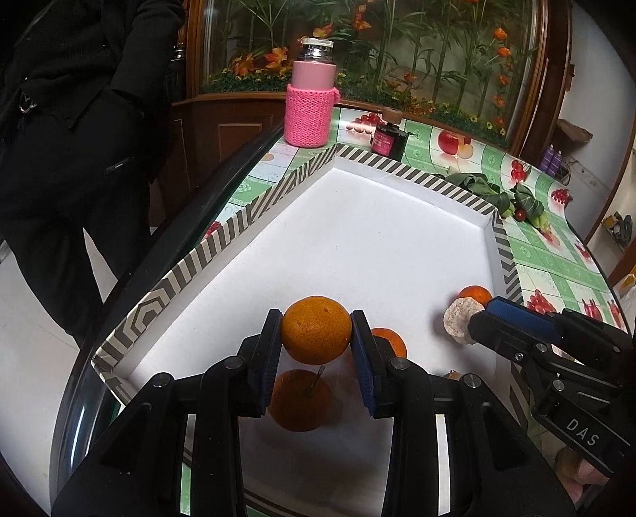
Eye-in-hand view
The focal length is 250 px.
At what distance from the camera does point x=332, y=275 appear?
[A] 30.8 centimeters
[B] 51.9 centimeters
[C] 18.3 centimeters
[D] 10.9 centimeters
C

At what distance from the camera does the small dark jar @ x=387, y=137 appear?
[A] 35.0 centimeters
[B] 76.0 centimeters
A

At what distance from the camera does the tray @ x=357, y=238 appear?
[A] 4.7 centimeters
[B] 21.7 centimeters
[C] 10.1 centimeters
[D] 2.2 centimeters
B

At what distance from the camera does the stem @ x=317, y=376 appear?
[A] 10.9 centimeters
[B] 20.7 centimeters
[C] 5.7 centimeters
A

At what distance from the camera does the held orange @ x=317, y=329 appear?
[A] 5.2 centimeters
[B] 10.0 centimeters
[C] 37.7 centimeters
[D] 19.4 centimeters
B

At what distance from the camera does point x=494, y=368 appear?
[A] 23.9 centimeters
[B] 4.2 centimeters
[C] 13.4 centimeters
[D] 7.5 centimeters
C

